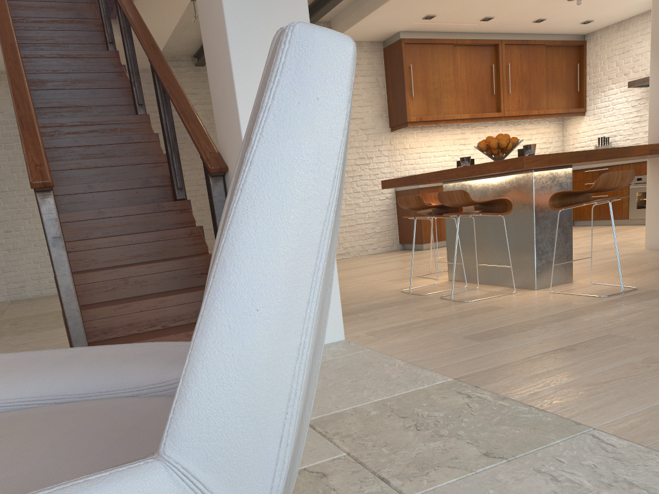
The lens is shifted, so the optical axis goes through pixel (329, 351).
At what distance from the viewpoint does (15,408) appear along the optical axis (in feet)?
4.04

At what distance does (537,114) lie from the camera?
330 inches

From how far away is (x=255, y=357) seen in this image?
663 mm

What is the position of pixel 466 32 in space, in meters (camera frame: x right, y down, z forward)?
(1.87, -4.35, 7.65)

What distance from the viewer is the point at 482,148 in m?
4.28

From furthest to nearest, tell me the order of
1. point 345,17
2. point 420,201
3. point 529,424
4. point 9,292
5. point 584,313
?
point 9,292, point 345,17, point 420,201, point 584,313, point 529,424

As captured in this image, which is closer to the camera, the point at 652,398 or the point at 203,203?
the point at 652,398

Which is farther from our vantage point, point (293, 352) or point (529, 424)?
point (529, 424)

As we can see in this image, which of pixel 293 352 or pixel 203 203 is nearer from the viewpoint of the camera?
pixel 293 352

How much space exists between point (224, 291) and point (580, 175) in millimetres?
9083

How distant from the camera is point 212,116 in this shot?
831 cm

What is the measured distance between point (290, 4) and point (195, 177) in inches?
47.6

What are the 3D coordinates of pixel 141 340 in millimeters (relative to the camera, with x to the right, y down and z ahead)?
(-1048, -61, 3134)

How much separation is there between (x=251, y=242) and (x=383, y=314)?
3.25 metres

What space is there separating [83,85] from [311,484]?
478cm

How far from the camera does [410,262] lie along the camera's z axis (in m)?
6.68

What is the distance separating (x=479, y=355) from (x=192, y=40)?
264 inches

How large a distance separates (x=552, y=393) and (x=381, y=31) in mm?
6611

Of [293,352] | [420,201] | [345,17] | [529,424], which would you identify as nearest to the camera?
[293,352]

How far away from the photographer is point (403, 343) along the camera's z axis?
3.05 m

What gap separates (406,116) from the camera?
7475 mm

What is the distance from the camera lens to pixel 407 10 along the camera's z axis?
6.45 meters

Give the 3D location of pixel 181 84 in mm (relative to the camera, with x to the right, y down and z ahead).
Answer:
(-2119, -3832, 8050)
